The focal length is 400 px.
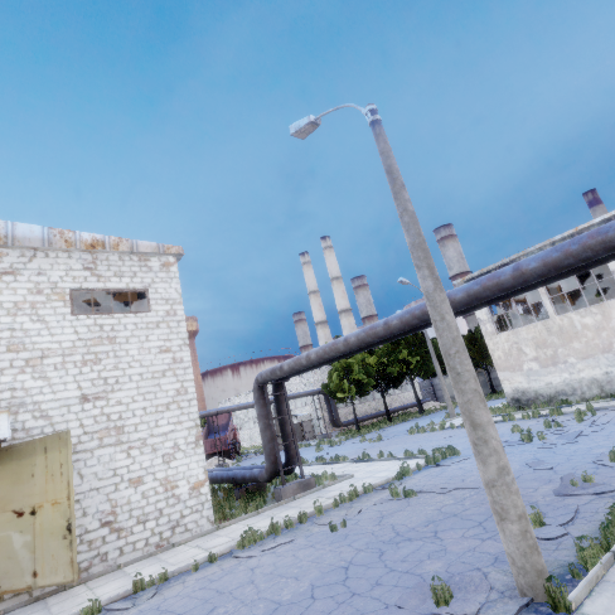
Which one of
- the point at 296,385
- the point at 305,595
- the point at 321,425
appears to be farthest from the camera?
the point at 296,385

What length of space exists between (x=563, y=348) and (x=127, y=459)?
25.6 meters

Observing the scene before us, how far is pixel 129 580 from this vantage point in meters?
11.4

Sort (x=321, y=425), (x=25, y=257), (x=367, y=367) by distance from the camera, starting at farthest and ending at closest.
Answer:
1. (x=321, y=425)
2. (x=367, y=367)
3. (x=25, y=257)

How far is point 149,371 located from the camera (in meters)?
15.6

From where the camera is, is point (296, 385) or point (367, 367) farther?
point (296, 385)

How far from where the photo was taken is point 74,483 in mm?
13142

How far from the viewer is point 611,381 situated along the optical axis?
2435 centimetres

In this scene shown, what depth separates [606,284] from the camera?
37.0m

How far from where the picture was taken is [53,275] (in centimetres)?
1465

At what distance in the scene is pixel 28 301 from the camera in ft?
45.6

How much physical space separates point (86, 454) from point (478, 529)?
11945mm

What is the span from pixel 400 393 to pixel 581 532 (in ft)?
161

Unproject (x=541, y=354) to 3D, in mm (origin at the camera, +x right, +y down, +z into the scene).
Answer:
(15356, 3038, 27269)

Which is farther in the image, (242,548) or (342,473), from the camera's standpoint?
(342,473)

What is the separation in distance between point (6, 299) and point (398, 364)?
123 ft

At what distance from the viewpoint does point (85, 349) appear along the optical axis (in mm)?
14512

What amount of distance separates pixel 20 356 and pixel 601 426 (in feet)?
73.3

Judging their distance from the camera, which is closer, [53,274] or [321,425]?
[53,274]

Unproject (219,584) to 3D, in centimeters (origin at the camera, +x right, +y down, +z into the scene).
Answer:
(-203, 633, 960)

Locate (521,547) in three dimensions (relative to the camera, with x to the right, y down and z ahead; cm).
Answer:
(313, 352, 625)

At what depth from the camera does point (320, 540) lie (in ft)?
36.4

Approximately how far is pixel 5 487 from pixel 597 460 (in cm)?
1733
